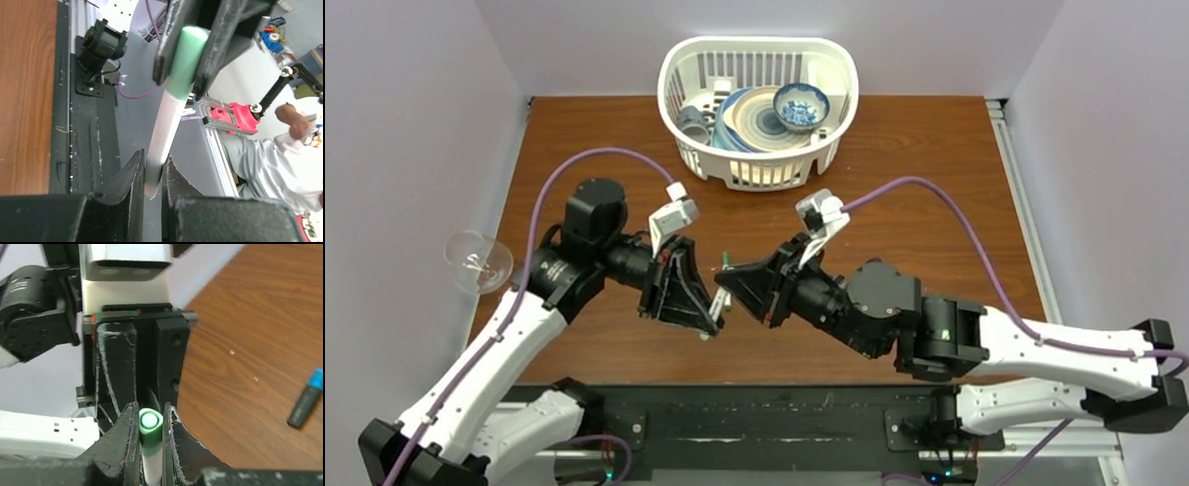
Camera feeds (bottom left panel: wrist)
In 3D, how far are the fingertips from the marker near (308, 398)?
0.375 meters

